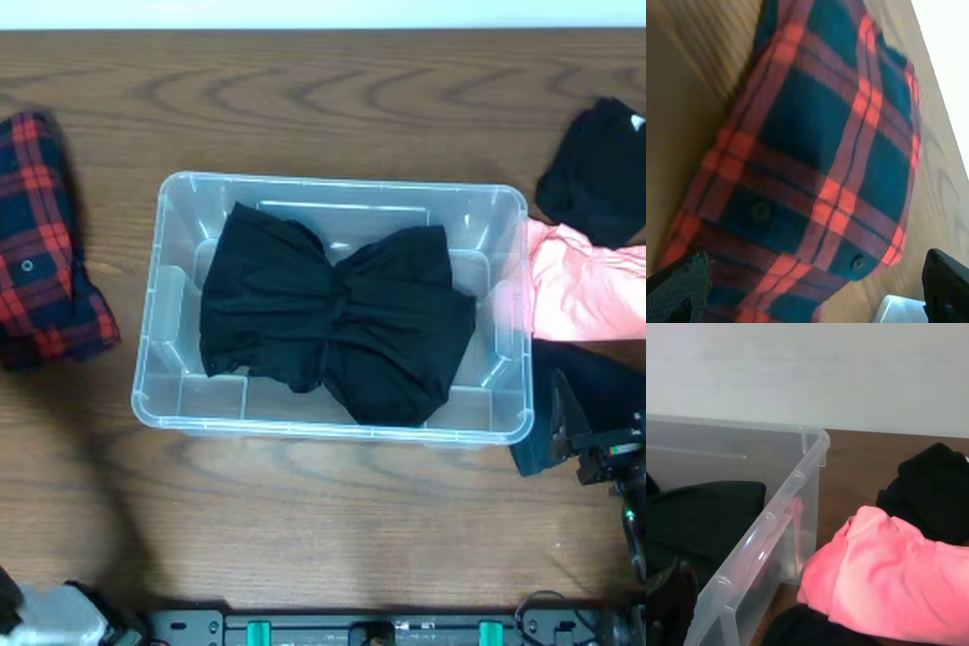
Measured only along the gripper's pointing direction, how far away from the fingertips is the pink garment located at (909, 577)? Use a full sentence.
Moving straight along its axis, the tool tip reaches the level of the pink garment located at (909, 577) after 11 centimeters.
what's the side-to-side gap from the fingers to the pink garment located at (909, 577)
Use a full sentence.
Seen from the wrist camera, the pink garment located at (909, 577) is offset from the fingertips by 5 centimeters right.
